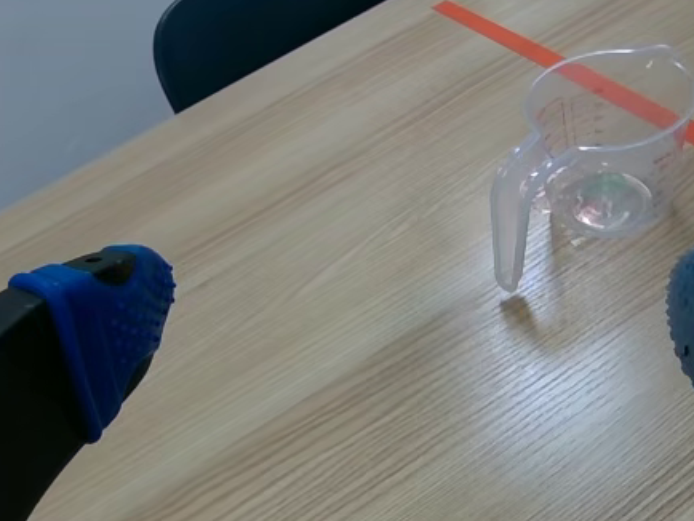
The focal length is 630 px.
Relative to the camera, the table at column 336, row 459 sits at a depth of 34.5 centimeters.
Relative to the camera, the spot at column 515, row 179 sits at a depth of 34.2 centimeters.
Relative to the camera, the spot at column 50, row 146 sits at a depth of 85.3 centimeters.
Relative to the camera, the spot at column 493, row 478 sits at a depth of 31.2 centimeters.
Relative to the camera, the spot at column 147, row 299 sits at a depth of 10.3 centimeters.
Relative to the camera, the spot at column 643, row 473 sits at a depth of 29.1 centimeters.
